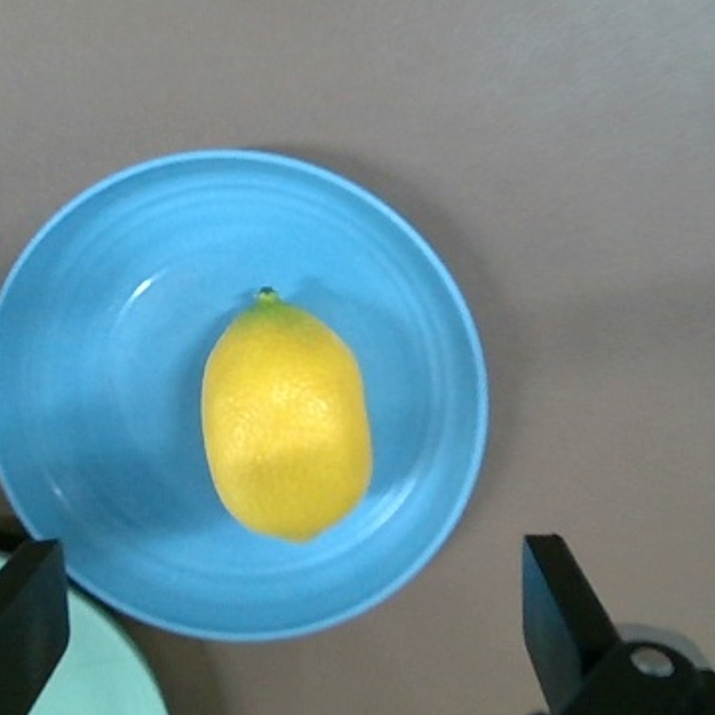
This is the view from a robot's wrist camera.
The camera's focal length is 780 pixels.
* **grip width for the lemon near (287, 419) (centimetres):** 5.6
* **longest extent of the lemon near (287, 419) (centimetres):** 9.0
* **depth at the lemon near (287, 419) (centimetres):** 25.4
